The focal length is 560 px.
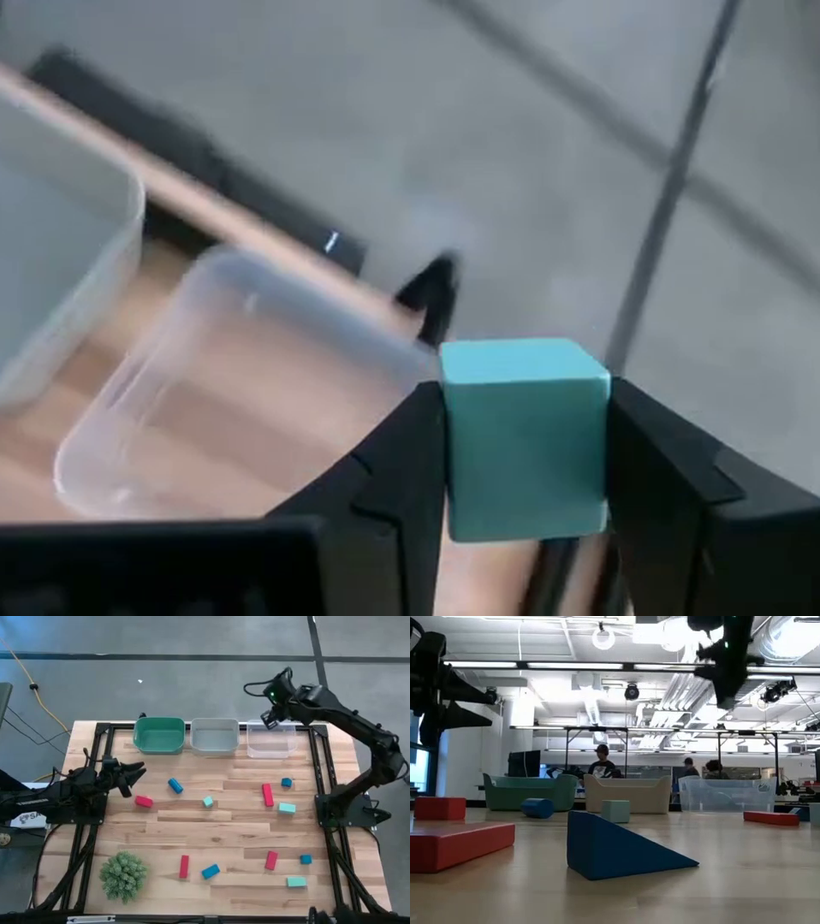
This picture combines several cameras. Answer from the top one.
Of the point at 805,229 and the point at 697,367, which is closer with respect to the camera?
the point at 697,367

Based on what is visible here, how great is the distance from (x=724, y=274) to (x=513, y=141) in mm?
850

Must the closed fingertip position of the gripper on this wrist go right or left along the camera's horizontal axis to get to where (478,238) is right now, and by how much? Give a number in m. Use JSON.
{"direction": "right", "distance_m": 0.164}

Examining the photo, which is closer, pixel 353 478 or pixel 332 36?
pixel 353 478

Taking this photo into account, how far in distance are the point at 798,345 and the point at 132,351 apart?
2.103 m

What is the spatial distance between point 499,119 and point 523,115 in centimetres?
9.4

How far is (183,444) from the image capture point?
339 millimetres

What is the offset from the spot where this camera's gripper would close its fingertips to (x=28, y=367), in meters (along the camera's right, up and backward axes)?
(-0.209, -0.010, -0.184)

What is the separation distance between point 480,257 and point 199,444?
116.1 centimetres

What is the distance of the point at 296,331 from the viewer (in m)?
0.372

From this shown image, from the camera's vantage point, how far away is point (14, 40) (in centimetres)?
119.6

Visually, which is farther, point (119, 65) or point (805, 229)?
point (805, 229)

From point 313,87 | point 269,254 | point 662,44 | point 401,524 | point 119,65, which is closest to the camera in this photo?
point 401,524

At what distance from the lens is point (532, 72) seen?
1696 mm

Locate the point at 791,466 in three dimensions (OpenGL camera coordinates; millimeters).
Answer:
(1202, -499, -1616)

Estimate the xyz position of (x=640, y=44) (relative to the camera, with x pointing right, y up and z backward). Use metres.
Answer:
(0.835, 0.955, -1.928)

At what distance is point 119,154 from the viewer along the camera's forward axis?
301mm

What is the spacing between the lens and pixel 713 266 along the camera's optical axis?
1748 millimetres

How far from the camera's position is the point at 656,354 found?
5.097 feet

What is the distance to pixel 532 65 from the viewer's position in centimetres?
170.5

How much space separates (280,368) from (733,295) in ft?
5.938

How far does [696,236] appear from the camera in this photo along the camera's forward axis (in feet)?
5.766

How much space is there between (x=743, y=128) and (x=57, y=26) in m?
2.185

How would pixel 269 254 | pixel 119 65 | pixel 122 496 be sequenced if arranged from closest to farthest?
pixel 122 496
pixel 269 254
pixel 119 65

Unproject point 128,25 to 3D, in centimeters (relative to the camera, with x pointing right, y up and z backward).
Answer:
(-61.9, 62.7, -128.6)

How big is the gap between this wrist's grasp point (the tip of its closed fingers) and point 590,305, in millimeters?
1498

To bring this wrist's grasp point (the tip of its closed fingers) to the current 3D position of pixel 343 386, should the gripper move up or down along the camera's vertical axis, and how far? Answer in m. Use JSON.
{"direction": "down", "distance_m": 0.033}
